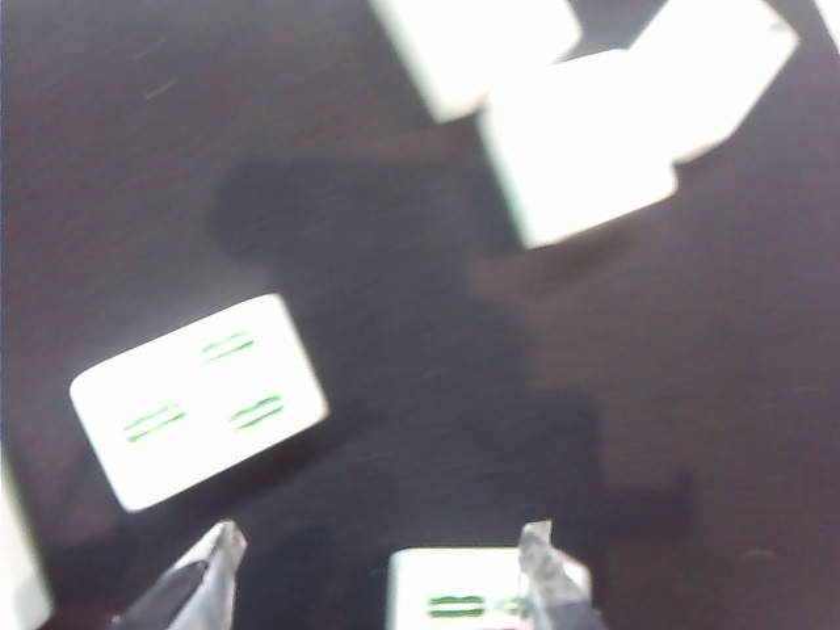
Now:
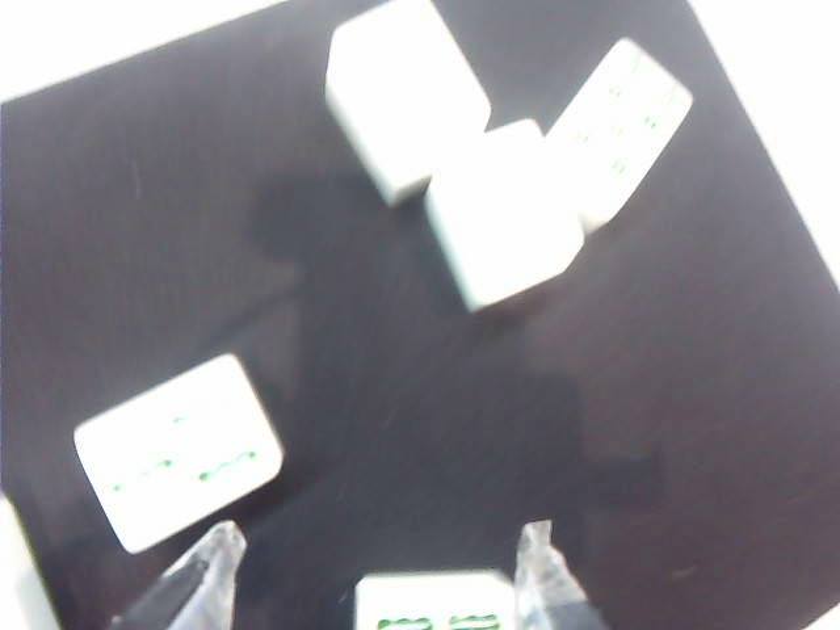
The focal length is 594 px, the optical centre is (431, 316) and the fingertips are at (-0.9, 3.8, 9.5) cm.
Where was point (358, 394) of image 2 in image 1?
[399, 341]
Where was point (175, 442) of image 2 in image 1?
[190, 389]
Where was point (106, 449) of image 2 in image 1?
[110, 397]
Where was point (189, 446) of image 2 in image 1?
[208, 394]
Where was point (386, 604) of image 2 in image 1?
[426, 578]
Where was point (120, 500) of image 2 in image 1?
[121, 459]
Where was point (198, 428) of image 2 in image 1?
[221, 373]
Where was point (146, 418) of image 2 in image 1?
[158, 361]
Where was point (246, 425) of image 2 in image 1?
[282, 371]
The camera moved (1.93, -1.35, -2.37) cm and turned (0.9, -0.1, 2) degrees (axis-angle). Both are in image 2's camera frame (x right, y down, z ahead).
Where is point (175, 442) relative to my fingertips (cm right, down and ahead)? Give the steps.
Match in image 1: (190, 389)
Lens distortion: small
Without the rotation = (190, 389) rotated by (-0.9, 0.1, -2) degrees = (194, 407)
Parallax in y = 407 - 442 = -35 px
Pixels from centre = 407 - 316 = 91 px
Depth = (focal length · move down - pixels from centre · move ahead) / parallax = (594 · (-1.35) - 91 · (-2.37)) / (-35) = (-801.9 - (-215.67)) / (-35) = -586.23 / (-35) = 16.7 cm
Right of the camera = (x - centre x) · depth / focal length = (175 - 431) · 16.7 / 594 = -7.2 cm
Down from the camera = (y - centre y) · depth / focal length = (442 - 316) · 16.7 / 594 = 3.5 cm
From the fingertips = (right, down, depth) - fingertips = (-7.2, 3.5, 16.7) - (-0.9, 3.8, 9.5) = (-6.3, -0.3, 7.2) cm
Between the fingers? no
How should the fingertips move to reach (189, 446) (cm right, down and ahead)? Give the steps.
Match in image 1: (208, 394)
Lens distortion: small
Without the rotation = (208, 394) rotated by (-0.9, 0.1, -2) degrees = (212, 411)
Parallax in y = 411 - 446 = -35 px
Pixels from centre = 411 - 316 = 95 px
Depth = (focal length · move down - pixels from centre · move ahead) / parallax = (594 · (-1.35) - 95 · (-2.37)) / (-35) = (-801.9 - (-225.15)) / (-35) = -576.75 / (-35) = 16.5 cm
Right of the camera = (x - centre x) · depth / focal length = (189 - 431) · 16.5 / 594 = -6.7 cm
Down from the camera = (y - centre y) · depth / focal length = (446 - 316) · 16.5 / 594 = 3.6 cm
From the fingertips = (right, down, depth) - fingertips = (-6.7, 3.6, 16.5) - (-0.9, 3.8, 9.5) = (-5.8, -0.2, 7.0) cm
Between the fingers? no
